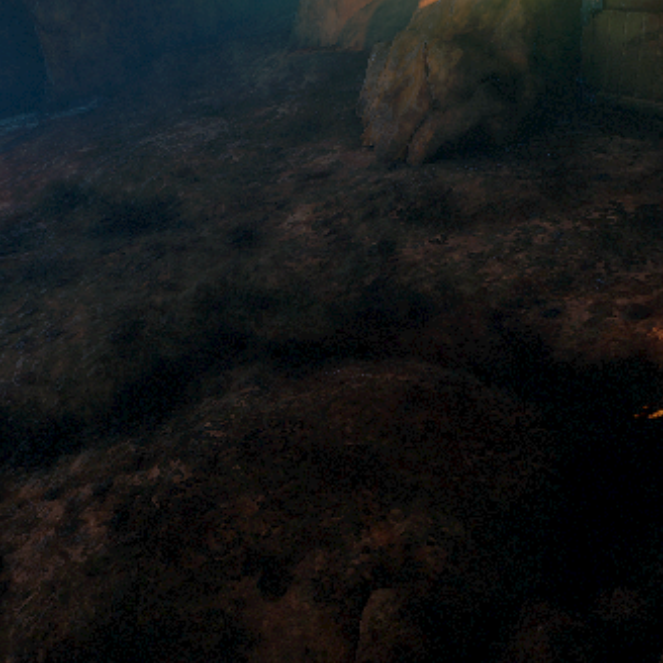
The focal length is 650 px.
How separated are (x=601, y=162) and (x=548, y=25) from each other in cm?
165

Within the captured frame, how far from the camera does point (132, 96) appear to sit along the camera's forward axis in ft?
40.5

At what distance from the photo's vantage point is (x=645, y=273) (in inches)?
158

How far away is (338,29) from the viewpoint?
10438 mm

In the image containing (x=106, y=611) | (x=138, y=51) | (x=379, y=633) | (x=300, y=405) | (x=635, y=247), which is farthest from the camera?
(x=138, y=51)

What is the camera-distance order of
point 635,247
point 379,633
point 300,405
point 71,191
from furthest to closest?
1. point 71,191
2. point 635,247
3. point 300,405
4. point 379,633

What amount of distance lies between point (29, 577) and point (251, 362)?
6.20 ft

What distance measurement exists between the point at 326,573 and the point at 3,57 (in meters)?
16.3

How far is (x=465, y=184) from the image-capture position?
208 inches

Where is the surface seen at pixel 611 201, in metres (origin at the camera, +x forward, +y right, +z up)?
(4.79, 1.73, 0.78)

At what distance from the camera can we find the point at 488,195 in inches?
200

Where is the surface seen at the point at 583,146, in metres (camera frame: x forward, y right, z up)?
(5.66, 1.82, 1.33)

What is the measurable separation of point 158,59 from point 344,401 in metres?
11.8

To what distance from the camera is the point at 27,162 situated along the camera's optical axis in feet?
32.5

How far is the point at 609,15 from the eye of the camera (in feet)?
19.0

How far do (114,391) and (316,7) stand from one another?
841 cm

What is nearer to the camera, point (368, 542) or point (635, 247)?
point (368, 542)

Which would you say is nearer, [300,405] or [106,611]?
[106,611]

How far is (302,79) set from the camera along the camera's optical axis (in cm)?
978

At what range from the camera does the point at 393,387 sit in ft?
11.2

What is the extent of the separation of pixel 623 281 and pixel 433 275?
41.9 inches

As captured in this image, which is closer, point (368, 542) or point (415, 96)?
point (368, 542)

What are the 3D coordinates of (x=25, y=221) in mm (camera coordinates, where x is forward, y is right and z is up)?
(7666, -3773, 1348)
